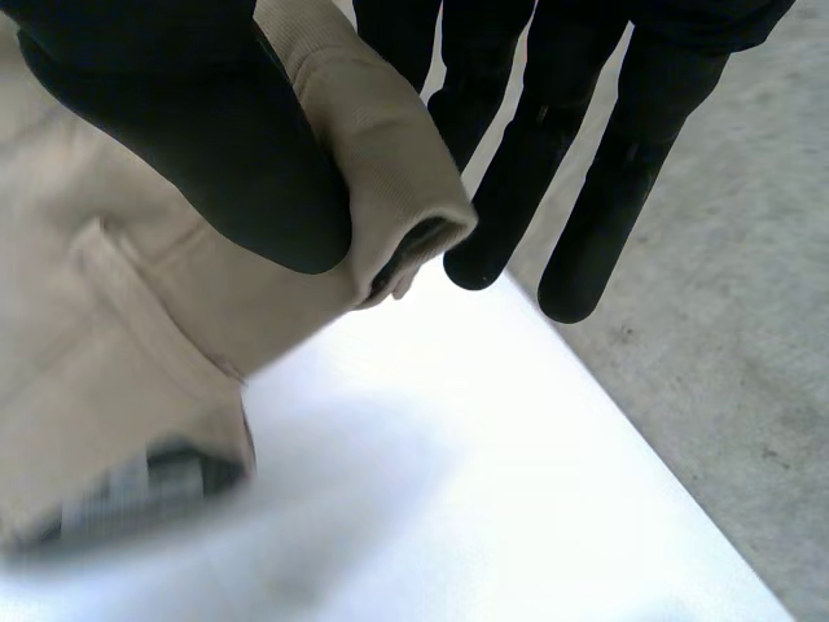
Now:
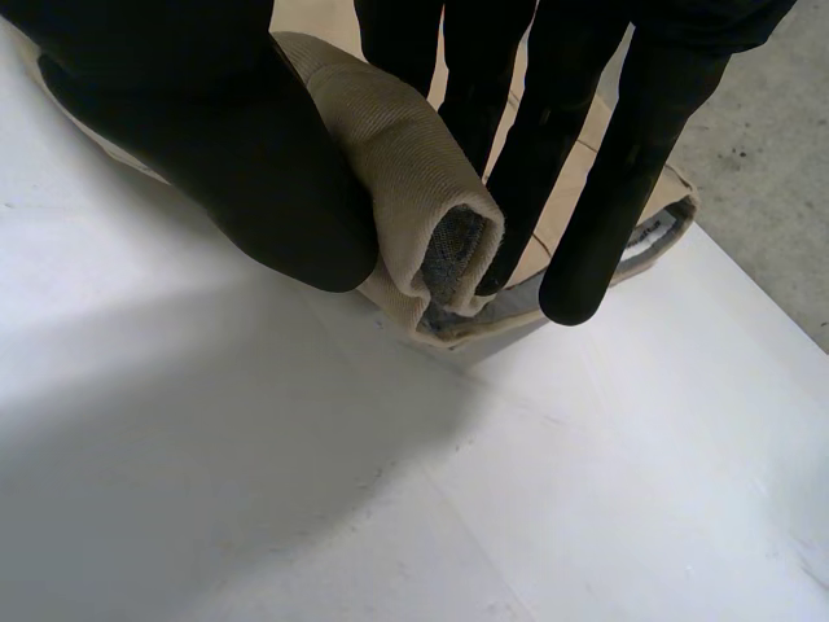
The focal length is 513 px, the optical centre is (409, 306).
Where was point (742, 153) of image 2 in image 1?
[629, 330]
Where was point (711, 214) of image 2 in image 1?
[608, 375]
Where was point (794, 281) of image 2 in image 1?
[672, 439]
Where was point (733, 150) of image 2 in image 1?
[623, 327]
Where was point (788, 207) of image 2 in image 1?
[664, 379]
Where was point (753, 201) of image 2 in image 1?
[638, 370]
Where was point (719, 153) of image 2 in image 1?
[612, 327]
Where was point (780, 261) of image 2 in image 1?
[660, 421]
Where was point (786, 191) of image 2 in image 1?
[662, 366]
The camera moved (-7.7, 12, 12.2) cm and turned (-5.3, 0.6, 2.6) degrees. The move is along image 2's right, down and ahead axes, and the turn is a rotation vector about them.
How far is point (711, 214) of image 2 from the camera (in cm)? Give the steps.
Same point in image 1: (608, 375)
Lens distortion: small
Without the rotation = (608, 375) rotated by (5.3, -0.6, -2.6) degrees = (602, 318)
Parallax in x = 602 - 711 = -109 px
Pixels from centre = 602 - 409 = 193 px
Depth = (focal length × move right - pixels from centre × move ahead) / parallax = (513 × (-7.7) - 193 × 12.2) / (-109) = (-3950.1 - 2354.6) / (-109) = -6304.7 / (-109) = 57.8 cm
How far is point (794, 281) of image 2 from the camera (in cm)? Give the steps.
Same point in image 1: (672, 439)
Lens distortion: small
Without the rotation = (672, 439) rotated by (5.3, -0.6, -2.6) degrees = (665, 377)
Parallax in x = 665 - 794 = -129 px
Pixels from centre = 665 - 409 = 256 px
Depth = (focal length × move right - pixels from centre × move ahead) / parallax = (513 × (-7.7) - 256 × 12.2) / (-129) = (-3950.1 - 3123.2) / (-129) = -7073.3 / (-129) = 54.8 cm
